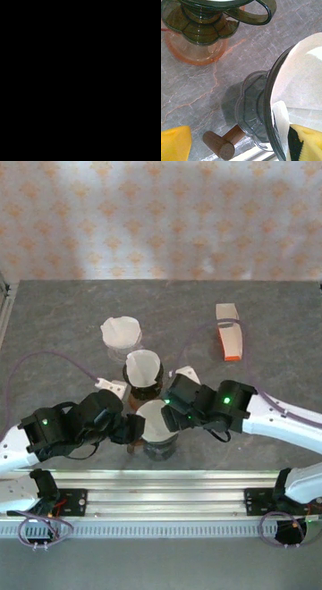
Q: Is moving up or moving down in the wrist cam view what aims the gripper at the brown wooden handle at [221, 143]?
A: Down
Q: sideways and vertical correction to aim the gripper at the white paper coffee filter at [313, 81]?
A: Right: 6.1 centimetres; up: 1.7 centimetres
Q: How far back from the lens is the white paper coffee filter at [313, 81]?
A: 12.0 centimetres
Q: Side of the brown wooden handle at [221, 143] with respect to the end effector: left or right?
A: Left
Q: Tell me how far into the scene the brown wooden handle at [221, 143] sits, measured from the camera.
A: 16.3 centimetres
